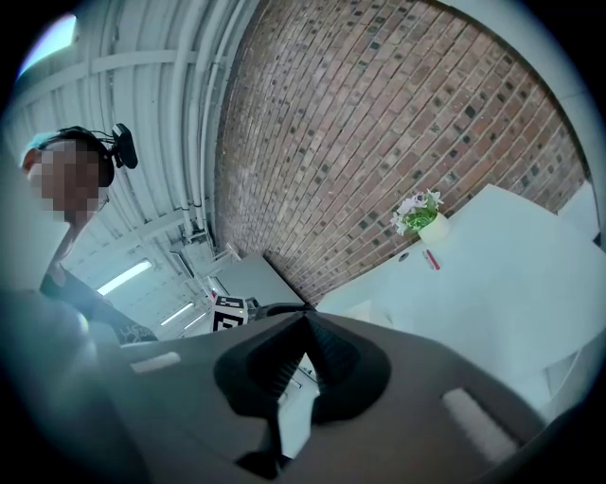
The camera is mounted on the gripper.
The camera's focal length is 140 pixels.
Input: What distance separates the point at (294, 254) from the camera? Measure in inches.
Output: Approx. 47.0 inches
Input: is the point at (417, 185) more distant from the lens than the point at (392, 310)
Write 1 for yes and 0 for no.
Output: 1
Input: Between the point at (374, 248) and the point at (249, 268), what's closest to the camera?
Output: The point at (374, 248)
